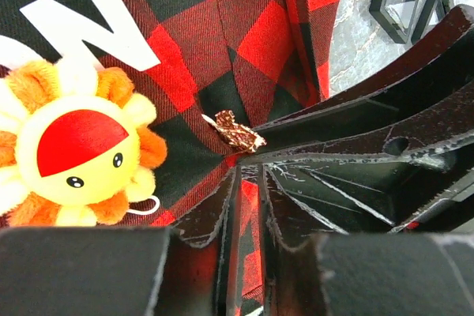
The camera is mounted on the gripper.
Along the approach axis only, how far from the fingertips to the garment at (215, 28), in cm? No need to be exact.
6

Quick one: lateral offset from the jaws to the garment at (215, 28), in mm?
left by 17

